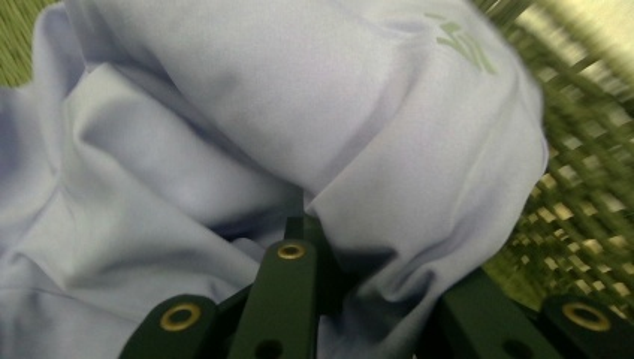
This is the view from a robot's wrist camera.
depth to the spot at pixel (601, 80) (mm): 102
nearer the camera, the spot at pixel (546, 253) or the spot at pixel (434, 147): spot at pixel (434, 147)
real distance the spot at pixel (601, 80) to the spot at pixel (518, 18) (mm): 38
depth at the spot at pixel (413, 163) (mm): 73
the spot at pixel (564, 62) distance from viewpoint (mm): 108
measured depth of the spot at pixel (518, 18) (mm): 91
direct distance the spot at pixel (434, 147)–the spot at pixel (259, 302) (mm): 49
range to the spot at pixel (259, 302) (mm): 60
